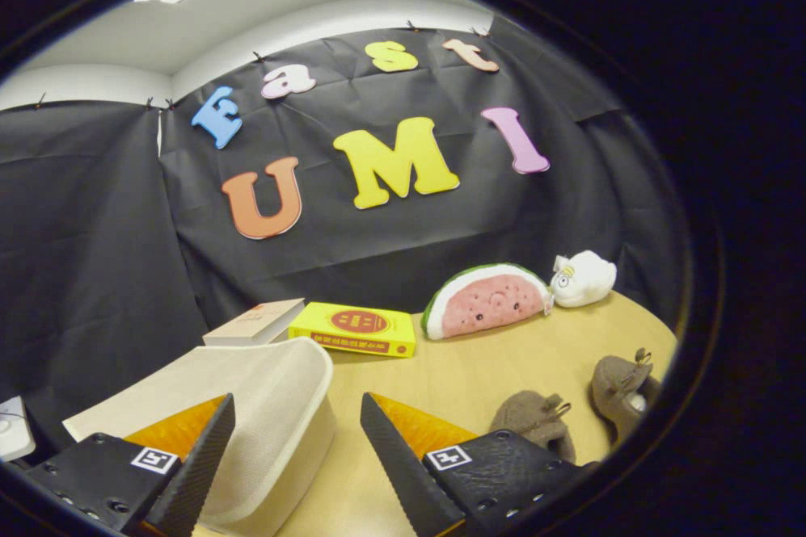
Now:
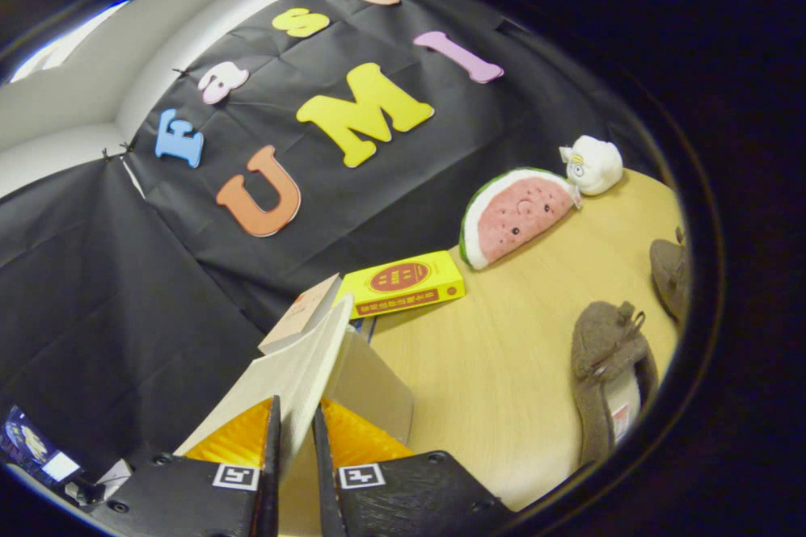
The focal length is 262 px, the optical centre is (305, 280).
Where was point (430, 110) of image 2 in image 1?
[456, 182]
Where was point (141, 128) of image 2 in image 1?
[192, 93]
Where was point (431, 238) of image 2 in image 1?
[400, 298]
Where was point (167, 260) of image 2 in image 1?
[149, 224]
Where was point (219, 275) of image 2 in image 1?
[188, 258]
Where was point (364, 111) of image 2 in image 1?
[396, 161]
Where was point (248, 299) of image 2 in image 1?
[207, 289]
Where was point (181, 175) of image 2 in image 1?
[202, 150]
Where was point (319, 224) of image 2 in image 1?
[304, 248]
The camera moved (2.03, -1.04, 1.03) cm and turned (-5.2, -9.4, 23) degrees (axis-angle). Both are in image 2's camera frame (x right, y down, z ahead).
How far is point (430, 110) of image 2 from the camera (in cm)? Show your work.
In image 1: (456, 182)
Lens distortion: too large to triangulate
Depth ≈ 53.8 cm
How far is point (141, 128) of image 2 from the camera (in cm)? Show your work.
In image 1: (192, 93)
Lens distortion: too large to triangulate
Depth ≈ 93.0 cm
